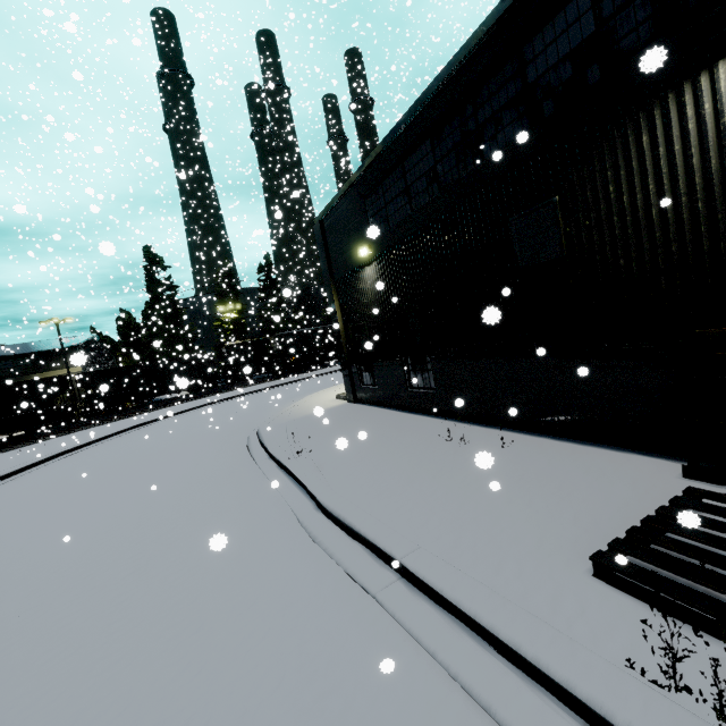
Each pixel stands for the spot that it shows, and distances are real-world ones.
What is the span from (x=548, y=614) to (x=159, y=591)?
4892mm

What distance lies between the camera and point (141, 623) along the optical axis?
14.4 ft

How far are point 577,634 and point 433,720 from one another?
130cm

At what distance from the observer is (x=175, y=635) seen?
4.08m

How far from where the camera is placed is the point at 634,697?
2.32 metres

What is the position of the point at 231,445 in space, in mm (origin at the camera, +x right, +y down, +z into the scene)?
(-4715, 2959, 13062)

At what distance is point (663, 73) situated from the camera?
4.73 meters

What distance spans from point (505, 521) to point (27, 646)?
6.03 metres

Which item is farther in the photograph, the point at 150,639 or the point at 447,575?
the point at 150,639

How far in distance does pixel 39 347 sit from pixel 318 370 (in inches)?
1214

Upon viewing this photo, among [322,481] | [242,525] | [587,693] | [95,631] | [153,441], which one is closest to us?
[587,693]

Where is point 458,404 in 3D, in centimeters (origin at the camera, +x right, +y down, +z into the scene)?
(184, 79, 695)

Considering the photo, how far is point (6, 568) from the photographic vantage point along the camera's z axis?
21.6ft

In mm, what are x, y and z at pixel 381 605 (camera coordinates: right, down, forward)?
(201, 2605, 3904)

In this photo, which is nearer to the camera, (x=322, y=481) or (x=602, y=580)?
(x=602, y=580)

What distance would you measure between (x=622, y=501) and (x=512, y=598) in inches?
89.0

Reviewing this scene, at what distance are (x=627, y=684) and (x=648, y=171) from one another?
5931 millimetres

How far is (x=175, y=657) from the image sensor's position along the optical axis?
3.77 m

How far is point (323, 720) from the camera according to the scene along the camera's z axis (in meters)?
2.86

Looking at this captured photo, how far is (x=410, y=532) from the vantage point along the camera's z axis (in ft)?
15.7

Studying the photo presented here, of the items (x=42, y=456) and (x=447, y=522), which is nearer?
(x=447, y=522)

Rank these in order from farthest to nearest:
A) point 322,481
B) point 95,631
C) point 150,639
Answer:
point 322,481, point 95,631, point 150,639

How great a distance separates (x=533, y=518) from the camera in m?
4.55
